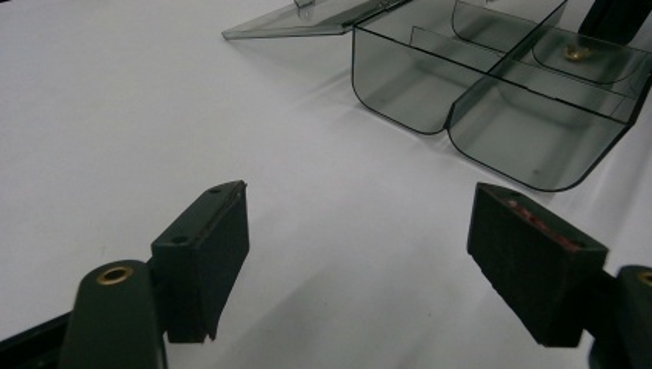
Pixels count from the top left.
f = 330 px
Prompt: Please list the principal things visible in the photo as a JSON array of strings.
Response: ["transparent compartment box with an open lid", "small brass-coloured item", "dark gripper jaws", "white surface"]

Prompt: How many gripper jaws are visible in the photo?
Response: Two jaws.

Prompt: How far is the surface at (148, 143) from where the picture was taken? I need it in centimetres. A rough figure will do. Spell it out.
Response: Seventeen centimetres

Prompt: Work out how far the surface at (631, 225) is from the camera's viewpoint. I need it in centimetres. A rough figure will do. Spell it out.
Response: Fifteen centimetres

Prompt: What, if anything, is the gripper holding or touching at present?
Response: The gripper is not holding anything.

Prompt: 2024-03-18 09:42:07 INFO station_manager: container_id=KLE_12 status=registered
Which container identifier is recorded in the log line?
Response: The recorded container identifier is KLE_12.

Prompt: Tell me the distance from the viewpoint to the box near (431, 116). I need it in centimetres. A rough figure will do. Spell it out.
Response: Nineteen centimetres

